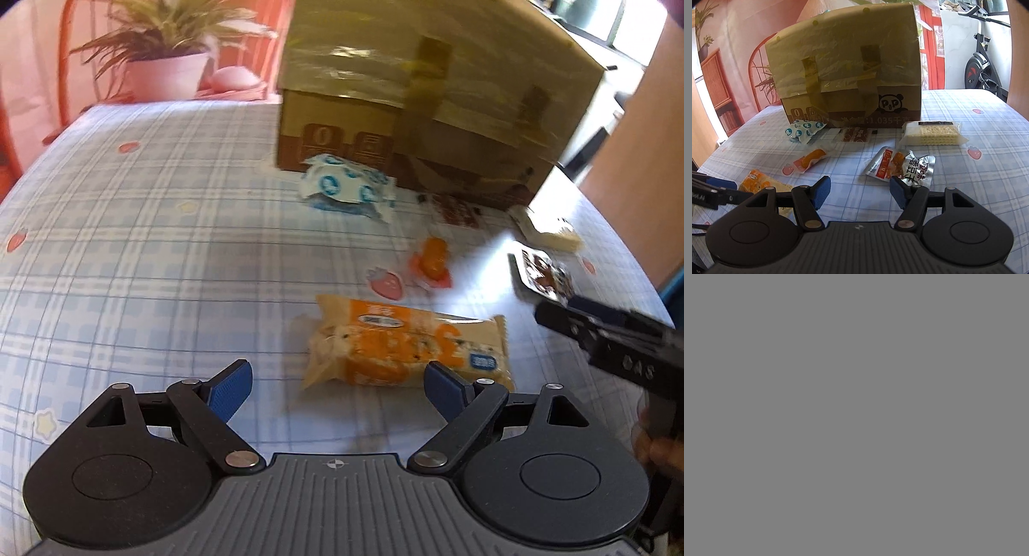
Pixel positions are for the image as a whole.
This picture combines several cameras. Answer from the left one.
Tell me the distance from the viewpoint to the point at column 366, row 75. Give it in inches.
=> Close to 8.0 inches.
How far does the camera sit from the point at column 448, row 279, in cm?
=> I'd say 23.3 centimeters.
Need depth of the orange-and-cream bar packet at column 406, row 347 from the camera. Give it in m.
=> It's roughly 0.151 meters from the lens.
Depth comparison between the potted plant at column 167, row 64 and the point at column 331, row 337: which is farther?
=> I'd go with the potted plant at column 167, row 64.
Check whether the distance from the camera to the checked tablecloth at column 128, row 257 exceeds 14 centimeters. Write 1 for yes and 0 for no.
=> 1
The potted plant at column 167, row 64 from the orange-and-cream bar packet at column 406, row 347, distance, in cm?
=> Roughly 53.4 centimeters.
